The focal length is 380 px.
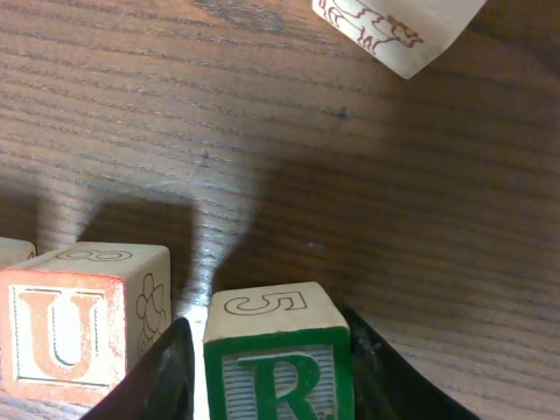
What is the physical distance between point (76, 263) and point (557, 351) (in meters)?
0.13

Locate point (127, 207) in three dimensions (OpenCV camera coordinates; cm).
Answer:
(-4.4, -0.1, 10.6)

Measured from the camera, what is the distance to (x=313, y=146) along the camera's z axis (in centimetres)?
10.2

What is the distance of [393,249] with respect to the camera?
105 mm

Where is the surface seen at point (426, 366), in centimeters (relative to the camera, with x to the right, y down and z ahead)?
(4.1, 4.4, 10.8)

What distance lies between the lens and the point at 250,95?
0.10m

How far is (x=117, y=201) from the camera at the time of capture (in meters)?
0.11

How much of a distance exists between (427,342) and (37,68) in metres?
0.13

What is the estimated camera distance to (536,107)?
9.9 cm

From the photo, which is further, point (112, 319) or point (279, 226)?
point (279, 226)

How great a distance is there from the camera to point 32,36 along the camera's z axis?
10.2 centimetres

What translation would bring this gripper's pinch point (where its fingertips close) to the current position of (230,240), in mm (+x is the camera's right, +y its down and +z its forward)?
(-7, -26, 11)

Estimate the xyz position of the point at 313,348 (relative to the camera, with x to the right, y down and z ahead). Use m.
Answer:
(0.007, 0.028, 0.077)

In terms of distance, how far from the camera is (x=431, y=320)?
107 mm

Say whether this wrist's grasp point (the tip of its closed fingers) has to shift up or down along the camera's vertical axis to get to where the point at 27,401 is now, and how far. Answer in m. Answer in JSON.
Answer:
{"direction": "down", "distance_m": 0.027}

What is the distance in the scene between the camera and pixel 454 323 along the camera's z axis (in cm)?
10.6

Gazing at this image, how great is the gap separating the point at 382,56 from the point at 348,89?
0.037 ft

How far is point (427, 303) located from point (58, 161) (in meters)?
0.11

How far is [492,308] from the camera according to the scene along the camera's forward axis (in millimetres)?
106

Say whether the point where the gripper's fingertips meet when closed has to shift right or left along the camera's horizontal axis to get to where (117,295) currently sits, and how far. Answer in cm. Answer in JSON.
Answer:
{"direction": "left", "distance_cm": 2.8}

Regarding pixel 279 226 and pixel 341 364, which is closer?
pixel 341 364

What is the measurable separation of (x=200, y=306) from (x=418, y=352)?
63 mm

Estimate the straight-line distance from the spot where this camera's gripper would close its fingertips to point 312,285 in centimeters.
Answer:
2.2

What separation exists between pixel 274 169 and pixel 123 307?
5.1 cm

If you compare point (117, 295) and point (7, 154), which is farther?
point (7, 154)
